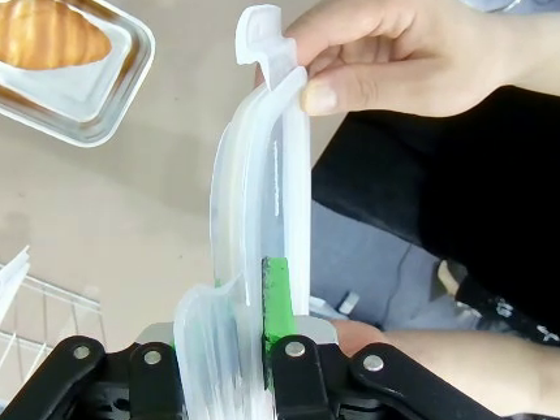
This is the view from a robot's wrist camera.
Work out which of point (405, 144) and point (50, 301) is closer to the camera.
point (50, 301)
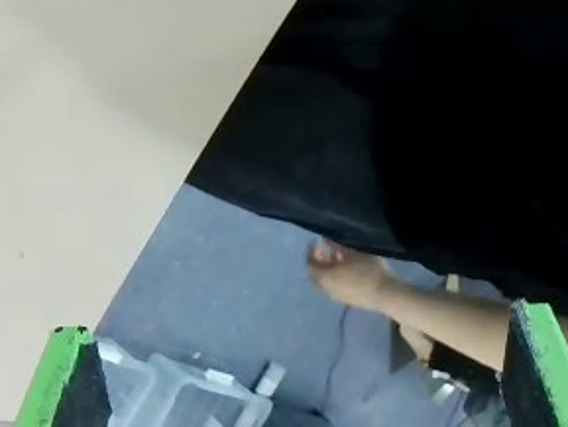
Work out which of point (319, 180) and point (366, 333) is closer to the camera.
point (319, 180)
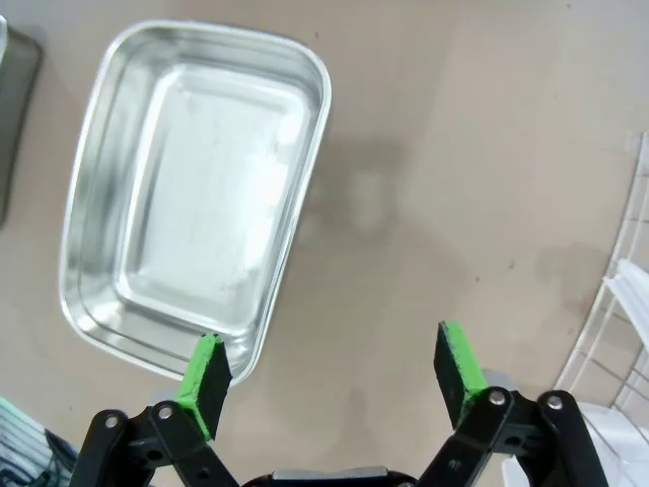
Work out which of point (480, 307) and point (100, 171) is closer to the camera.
point (100, 171)
